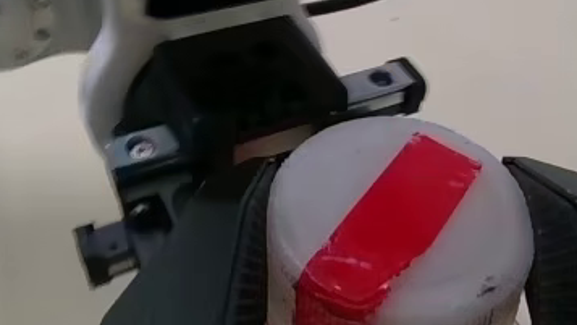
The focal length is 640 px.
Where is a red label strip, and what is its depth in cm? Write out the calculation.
Position in the image: (396, 219)
Edges: (341, 222), (408, 264)
Span in pixels = √((408 - 341)² + (264 - 222)²) = 79 px
Physical span ≈ 1.1 cm
Distance from the camera = focal length × physical span / span in pixels = 640 × 1.1 / 79 = 8.9 cm
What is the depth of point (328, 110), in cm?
15.1
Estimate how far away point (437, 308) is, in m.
0.077
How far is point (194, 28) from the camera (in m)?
0.150
